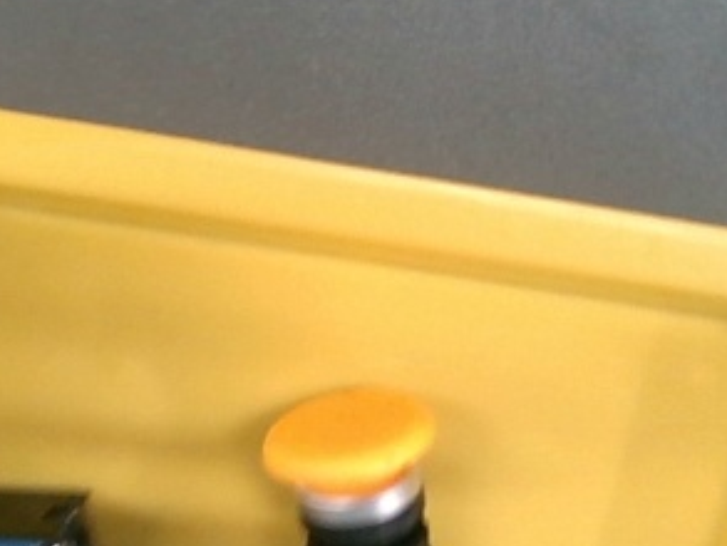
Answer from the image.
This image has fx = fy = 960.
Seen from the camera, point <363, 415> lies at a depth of 22.0cm.
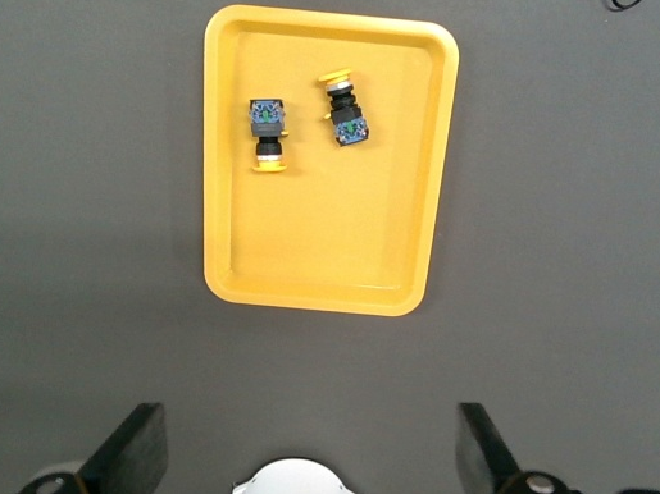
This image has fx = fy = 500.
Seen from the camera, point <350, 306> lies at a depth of 61.3cm.
